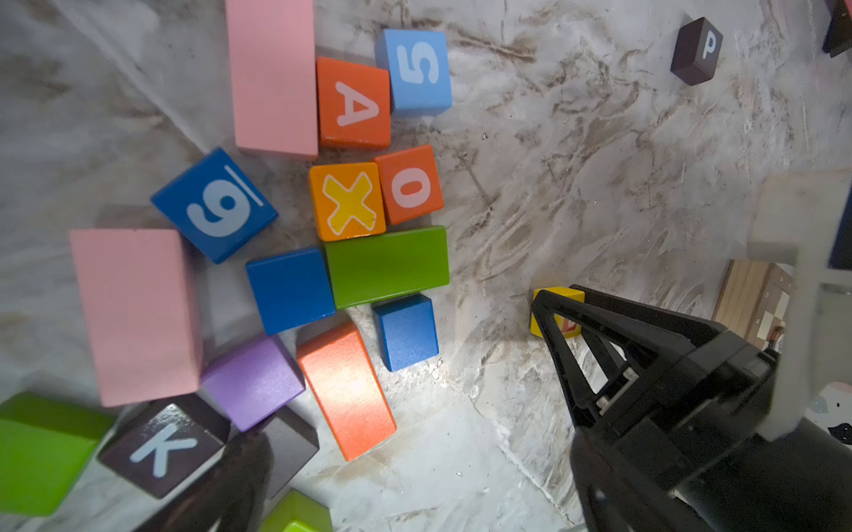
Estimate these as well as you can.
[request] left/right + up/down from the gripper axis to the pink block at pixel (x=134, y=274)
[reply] left by 9.9cm, up by 4.2cm
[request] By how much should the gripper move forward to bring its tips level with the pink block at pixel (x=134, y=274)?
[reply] 3.1cm
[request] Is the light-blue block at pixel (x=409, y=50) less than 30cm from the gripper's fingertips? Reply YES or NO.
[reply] YES
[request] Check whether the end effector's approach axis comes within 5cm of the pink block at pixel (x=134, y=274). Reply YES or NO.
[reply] NO
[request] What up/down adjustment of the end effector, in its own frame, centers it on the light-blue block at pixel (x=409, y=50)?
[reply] up by 11.2cm
